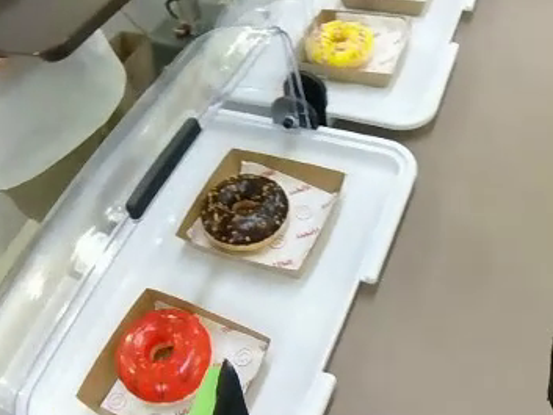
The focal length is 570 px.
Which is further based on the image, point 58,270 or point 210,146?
point 210,146

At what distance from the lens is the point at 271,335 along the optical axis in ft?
1.73

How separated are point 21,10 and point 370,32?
0.48 m

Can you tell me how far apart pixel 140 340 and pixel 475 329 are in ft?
1.02

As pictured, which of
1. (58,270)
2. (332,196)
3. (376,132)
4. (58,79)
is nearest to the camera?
(58,270)

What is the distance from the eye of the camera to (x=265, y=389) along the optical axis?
0.49m

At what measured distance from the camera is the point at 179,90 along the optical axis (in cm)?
49.0

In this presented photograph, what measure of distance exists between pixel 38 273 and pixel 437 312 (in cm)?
35.4

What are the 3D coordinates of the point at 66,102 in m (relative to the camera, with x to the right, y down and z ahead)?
(-0.359, -0.175, 0.913)

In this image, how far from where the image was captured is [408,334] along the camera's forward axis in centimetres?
50.8

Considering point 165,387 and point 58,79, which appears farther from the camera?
point 58,79

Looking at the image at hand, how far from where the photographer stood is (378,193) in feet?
2.00

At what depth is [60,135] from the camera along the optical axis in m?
0.93

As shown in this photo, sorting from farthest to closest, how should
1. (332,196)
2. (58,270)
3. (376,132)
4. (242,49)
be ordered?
(376,132)
(332,196)
(242,49)
(58,270)

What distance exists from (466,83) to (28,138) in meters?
0.70

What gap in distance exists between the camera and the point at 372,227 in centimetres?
58.4

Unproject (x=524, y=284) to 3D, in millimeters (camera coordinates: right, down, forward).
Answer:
(241, 77, 517)

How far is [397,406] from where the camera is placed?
468 mm

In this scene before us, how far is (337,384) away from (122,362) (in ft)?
0.64

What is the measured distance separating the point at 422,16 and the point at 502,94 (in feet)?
0.66

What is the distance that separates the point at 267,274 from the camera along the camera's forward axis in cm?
57.1

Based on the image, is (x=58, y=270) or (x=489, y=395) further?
(x=489, y=395)

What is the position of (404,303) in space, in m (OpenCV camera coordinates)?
(0.122, 0.092, 0.529)
